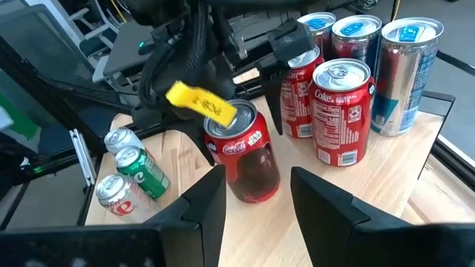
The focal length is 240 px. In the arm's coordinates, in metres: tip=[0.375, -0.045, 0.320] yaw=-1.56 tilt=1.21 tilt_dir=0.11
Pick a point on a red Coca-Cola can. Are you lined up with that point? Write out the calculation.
Red Coca-Cola can: at (249, 155)
Where the gripper would land if lowered straight down: below the picture
Offset right in the picture: about -0.026 m
Offset up in the picture: about 0.091 m
Picture right, in the arm's axes = (cos(yaw), sin(yaw)) = (cos(-1.56), sin(-1.56)) = (0.011, -1.000)
Picture up, in the arm's axes = (-sin(yaw), cos(yaw)) = (1.000, 0.011)
Move = offset right * picture right + offset up * picture up = -0.026 * (0.011, -1.000) + 0.091 * (1.000, 0.011) = (0.091, 0.027) m
Target = tip + move = (0.375, -0.045) + (0.091, 0.027) = (0.466, -0.018) m
Length of the move = sqrt(0.091^2 + 0.027^2) = 0.095 m
Lined up (within 0.02 m)? 0.095 >= 0.02, so no
